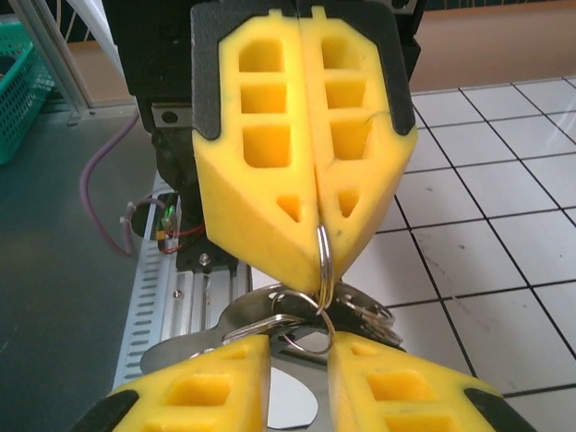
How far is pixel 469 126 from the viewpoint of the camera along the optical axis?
0.59m

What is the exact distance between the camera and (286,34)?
0.09 m

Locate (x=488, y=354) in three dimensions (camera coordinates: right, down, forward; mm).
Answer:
(192, 132, 344)

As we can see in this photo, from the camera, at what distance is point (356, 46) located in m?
0.09

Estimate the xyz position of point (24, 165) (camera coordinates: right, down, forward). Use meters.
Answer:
(-0.414, -0.079, 0.570)

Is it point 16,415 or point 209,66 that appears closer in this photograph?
point 209,66

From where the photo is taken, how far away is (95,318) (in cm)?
39.0

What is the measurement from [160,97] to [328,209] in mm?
87

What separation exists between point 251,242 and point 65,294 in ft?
1.38

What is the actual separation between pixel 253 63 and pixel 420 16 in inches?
2.87

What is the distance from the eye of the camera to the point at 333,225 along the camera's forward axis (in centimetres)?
7.4

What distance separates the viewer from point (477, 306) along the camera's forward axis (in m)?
0.38

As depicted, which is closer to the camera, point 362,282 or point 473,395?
point 473,395

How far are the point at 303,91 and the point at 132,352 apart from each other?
14.23 inches

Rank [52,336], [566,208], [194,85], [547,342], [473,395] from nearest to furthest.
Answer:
1. [473,395]
2. [194,85]
3. [547,342]
4. [52,336]
5. [566,208]

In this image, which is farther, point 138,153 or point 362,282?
point 138,153

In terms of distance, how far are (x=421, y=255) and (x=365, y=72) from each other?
37.4cm

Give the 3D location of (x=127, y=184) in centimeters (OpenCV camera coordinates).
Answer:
(-23.3, -4.6, 53.1)

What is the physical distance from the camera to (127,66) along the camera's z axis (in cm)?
11.5

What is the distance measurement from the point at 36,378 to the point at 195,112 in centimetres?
39.5

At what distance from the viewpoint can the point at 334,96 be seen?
87 millimetres

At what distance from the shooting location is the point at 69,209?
1.649ft

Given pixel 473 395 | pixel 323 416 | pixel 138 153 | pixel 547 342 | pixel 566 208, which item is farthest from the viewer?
pixel 138 153
